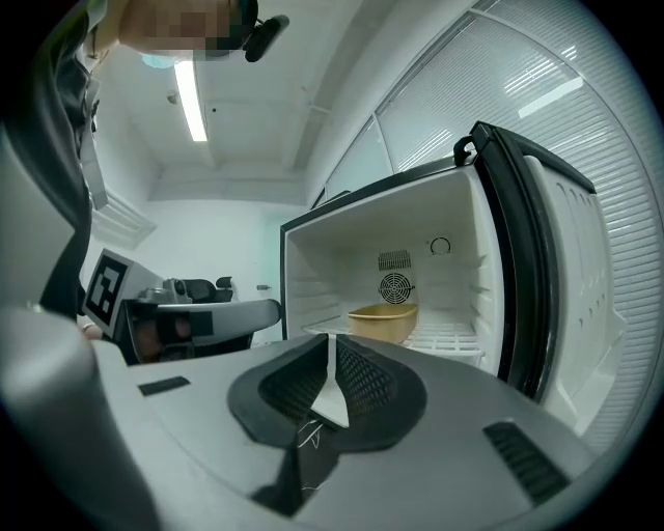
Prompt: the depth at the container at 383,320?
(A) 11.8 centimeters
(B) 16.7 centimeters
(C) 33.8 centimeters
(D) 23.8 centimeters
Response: D

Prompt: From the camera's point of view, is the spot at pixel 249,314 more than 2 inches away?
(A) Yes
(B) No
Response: A

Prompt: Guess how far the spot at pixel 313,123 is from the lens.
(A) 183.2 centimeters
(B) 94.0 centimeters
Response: A

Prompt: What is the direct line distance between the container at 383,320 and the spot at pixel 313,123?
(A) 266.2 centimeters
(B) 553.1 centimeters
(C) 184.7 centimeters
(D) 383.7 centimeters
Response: A

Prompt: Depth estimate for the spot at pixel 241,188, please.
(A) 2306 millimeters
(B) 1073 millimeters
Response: A

